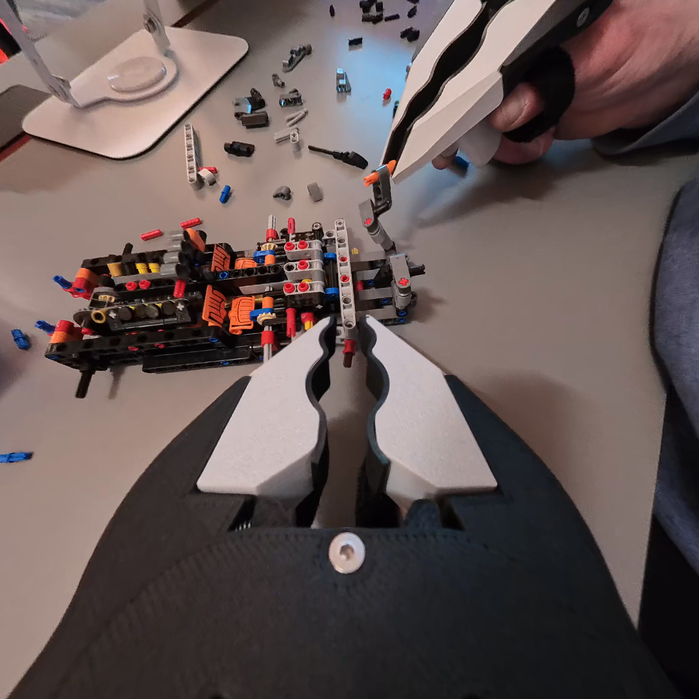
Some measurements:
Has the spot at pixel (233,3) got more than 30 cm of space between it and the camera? Yes
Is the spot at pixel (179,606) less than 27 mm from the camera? No
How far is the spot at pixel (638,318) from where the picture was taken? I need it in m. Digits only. 0.184
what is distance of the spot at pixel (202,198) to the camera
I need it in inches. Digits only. 9.9
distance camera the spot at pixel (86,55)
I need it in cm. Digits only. 36.8
